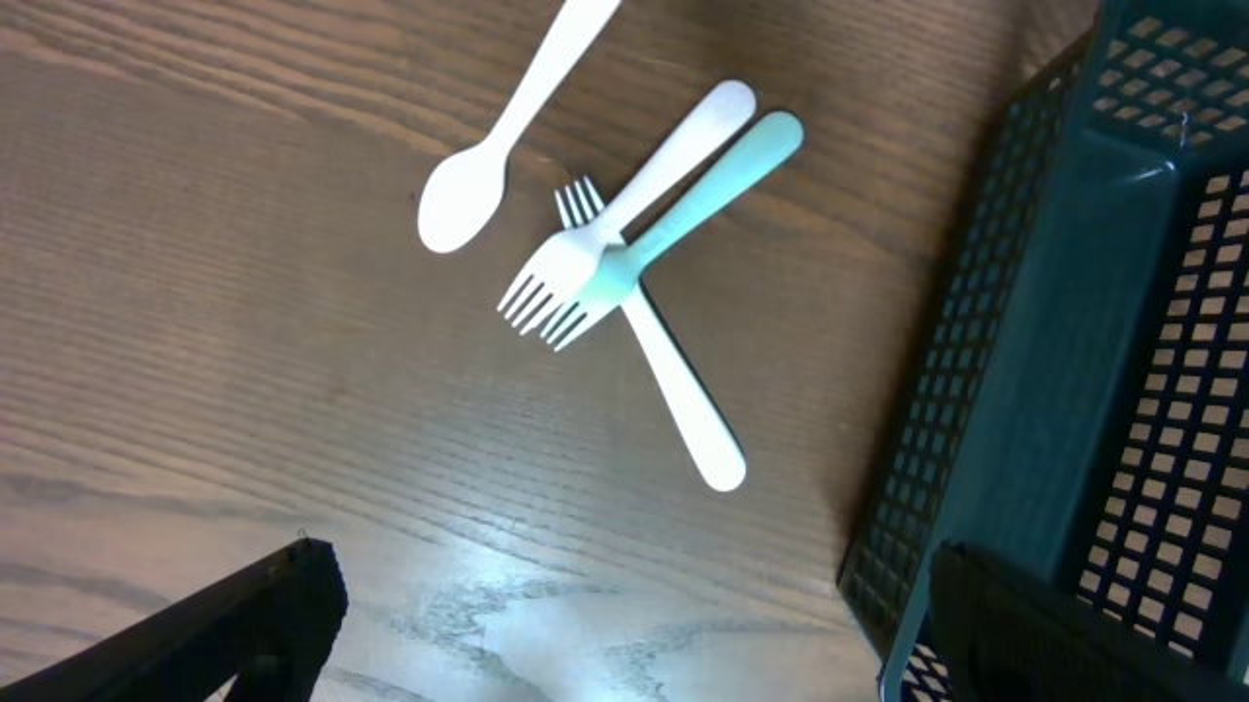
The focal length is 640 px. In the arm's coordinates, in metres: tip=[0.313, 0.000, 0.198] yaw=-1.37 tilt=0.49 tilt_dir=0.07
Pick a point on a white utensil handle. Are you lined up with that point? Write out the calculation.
White utensil handle: pixel (705, 429)
Where the gripper would land: (595, 434)
Gap right in the picture ≈ 0.053 m
Gap up in the picture ≈ 0.003 m
Picture right, in the arm's axes = (cos(yaw), sin(yaw)) = (cos(-1.37), sin(-1.37)) = (0.199, -0.980)
Picture up, in the arm's axes = (-sin(yaw), cos(yaw)) = (0.980, 0.199)
Move = gap right × picture right + gap up × picture up = 0.053 × (0.199, -0.980) + 0.003 × (0.980, 0.199) = (0.013, -0.051) m
Target = tip + move = (0.313, 0.000) + (0.013, -0.051) = (0.326, -0.051) m
Distance to move = √(0.013² + (-0.051)²) = 0.053 m
Lined up (within 0.02 m)? 0.053 ≥ 0.02, so no
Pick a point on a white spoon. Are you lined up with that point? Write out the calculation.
White spoon: pixel (461, 195)
Where the gripper would land: (595, 434)
Gap right in the picture ≈ -0.063 m
Gap up in the picture ≈ 0.112 m
Picture right, in the arm's axes = (cos(yaw), sin(yaw)) = (cos(-1.37), sin(-1.37)) = (0.199, -0.980)
Picture up, in the arm's axes = (-sin(yaw), cos(yaw)) = (0.980, 0.199)
Move = gap right × picture right + gap up × picture up = -0.063 × (0.199, -0.980) + 0.112 × (0.980, 0.199) = (0.097, 0.084) m
Target = tip + move = (0.313, 0.000) + (0.097, 0.084) = (0.410, 0.084) m
Distance to move = √(0.097² + 0.084²) = 0.128 m
Lined up (within 0.02 m)? 0.128 ≥ 0.02, so no
